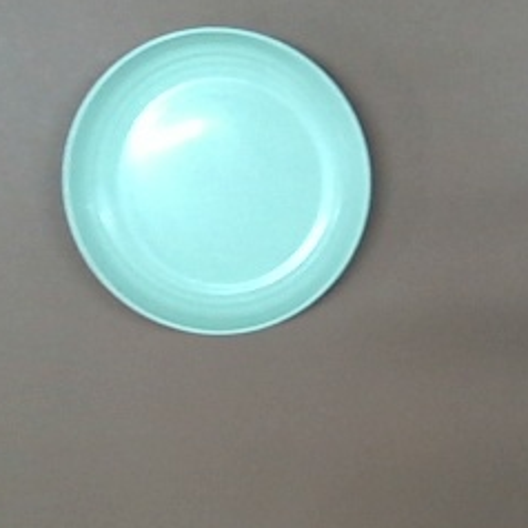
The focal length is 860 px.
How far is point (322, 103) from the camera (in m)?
0.561
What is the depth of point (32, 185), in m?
0.587
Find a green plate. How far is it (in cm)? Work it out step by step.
Position in the image: (214, 151)
Edges: (63, 180), (369, 180)
Span in the image = 369 - 63 = 306 px
Actual span ≈ 20.0 cm
Distance = focal length × actual span / span in the image = 860 × 20.0 / 306 = 56.2 cm
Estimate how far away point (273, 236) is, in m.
0.586
